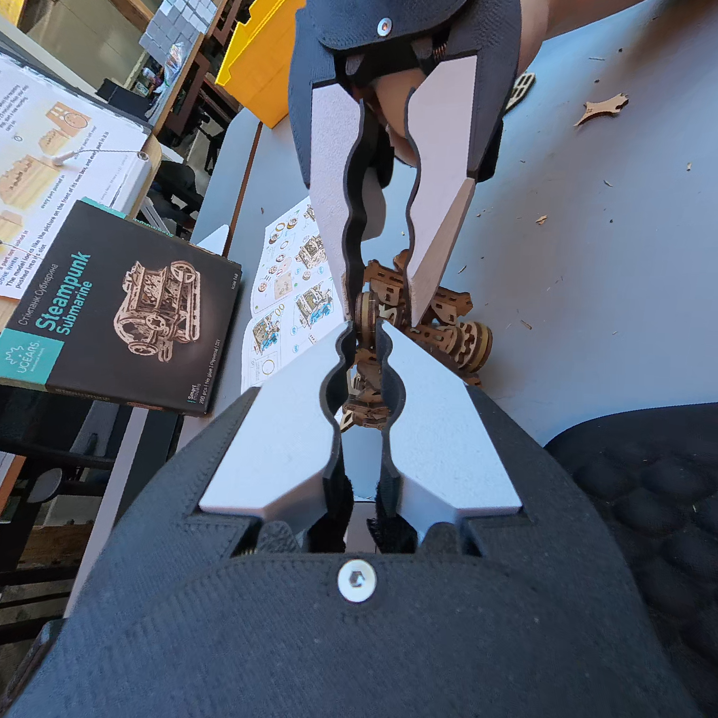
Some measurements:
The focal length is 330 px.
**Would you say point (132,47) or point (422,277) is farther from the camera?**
point (132,47)

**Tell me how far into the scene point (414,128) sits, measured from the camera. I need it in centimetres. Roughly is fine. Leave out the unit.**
13

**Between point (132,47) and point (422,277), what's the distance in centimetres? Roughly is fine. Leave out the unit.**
713

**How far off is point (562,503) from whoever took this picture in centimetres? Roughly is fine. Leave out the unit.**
6

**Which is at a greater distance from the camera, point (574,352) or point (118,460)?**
point (118,460)

